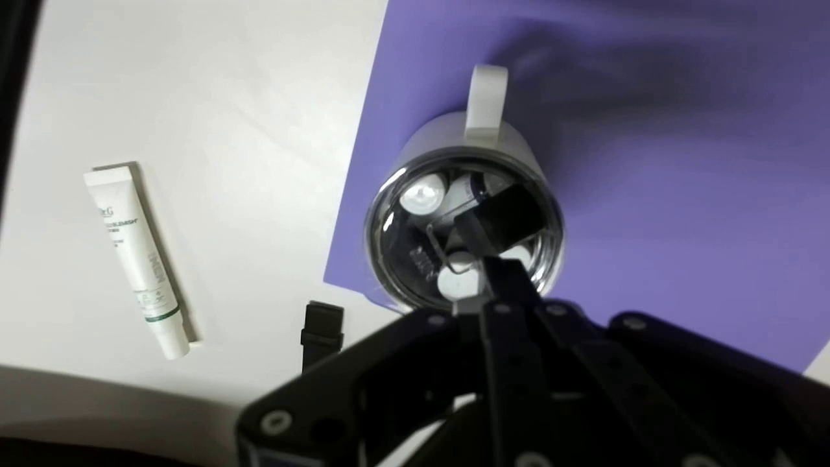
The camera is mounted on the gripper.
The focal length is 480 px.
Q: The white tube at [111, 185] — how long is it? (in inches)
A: Probably 5.6 in.
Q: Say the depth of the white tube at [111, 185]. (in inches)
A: 12.3 in or so.
